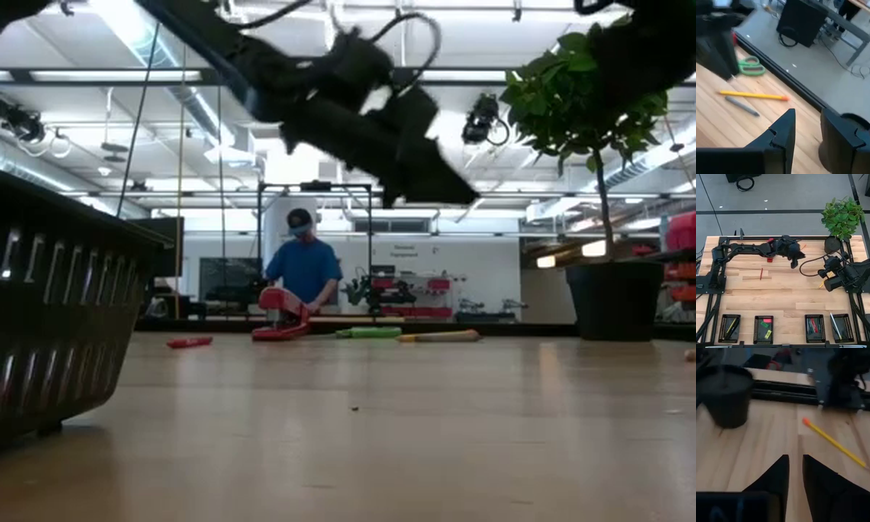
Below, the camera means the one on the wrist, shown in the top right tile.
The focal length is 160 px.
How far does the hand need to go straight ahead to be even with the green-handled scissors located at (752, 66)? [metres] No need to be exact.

0.35 m.

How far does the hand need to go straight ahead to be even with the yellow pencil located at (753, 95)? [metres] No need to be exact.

0.27 m.

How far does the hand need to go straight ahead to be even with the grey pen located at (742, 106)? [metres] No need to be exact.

0.23 m.

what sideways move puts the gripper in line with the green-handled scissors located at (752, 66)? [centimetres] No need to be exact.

Left: 13 cm.

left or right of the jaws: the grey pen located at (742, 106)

Left.

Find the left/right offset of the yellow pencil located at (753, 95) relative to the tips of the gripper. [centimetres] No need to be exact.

Left: 11 cm.

